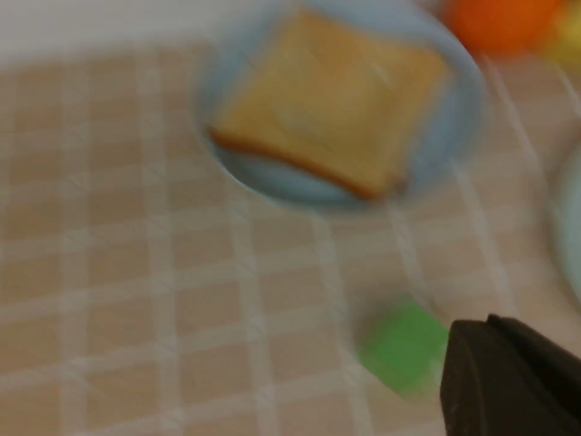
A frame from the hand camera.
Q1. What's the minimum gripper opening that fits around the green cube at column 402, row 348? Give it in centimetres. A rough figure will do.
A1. roughly 4 centimetres

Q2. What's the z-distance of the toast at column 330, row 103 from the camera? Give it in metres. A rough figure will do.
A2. Somewhere near 0.38 metres.

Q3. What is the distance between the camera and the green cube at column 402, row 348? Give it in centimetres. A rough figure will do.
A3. The depth is 29 centimetres.

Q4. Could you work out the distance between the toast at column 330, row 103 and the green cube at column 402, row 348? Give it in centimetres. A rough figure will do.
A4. Around 18 centimetres, point to point.

